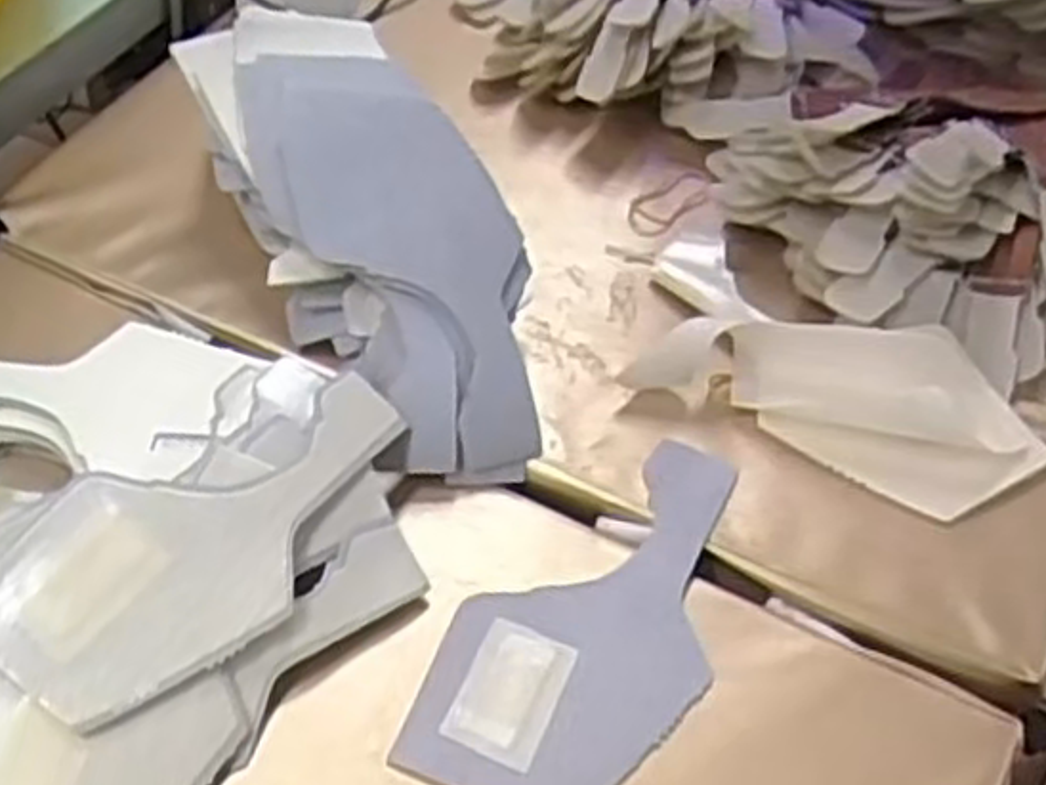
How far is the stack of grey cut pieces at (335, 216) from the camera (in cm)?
59.6
